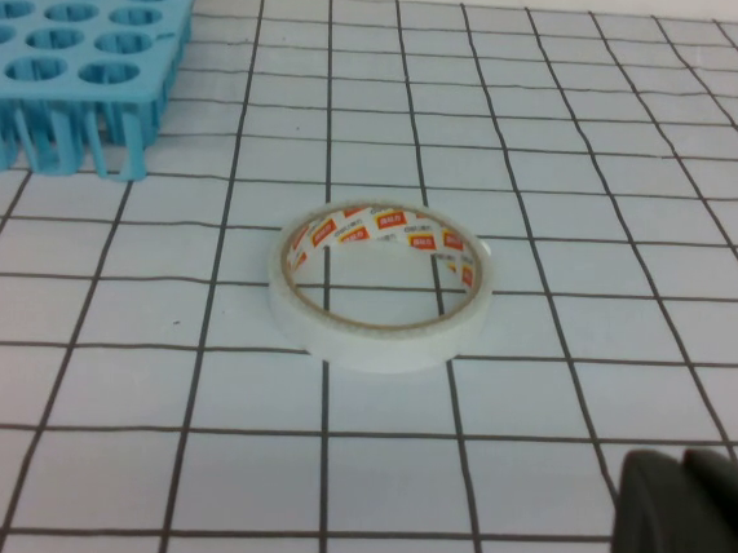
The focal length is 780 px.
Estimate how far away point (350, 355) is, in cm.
29.2
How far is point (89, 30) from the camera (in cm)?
38.3
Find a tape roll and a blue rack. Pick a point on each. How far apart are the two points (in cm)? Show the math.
Tape roll: pixel (359, 345), depth ≈ 28.8 cm
Blue rack: pixel (66, 54), depth ≈ 36.2 cm
Difference in the image plane ≈ 18.6 cm
Depth difference = 36.2 - 28.8 = 7.4 cm
Straight-line distance = √(difference in the image plane² + depth difference²) = √(18.6² + 7.4²) = 20.0 cm
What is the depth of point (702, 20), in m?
0.610
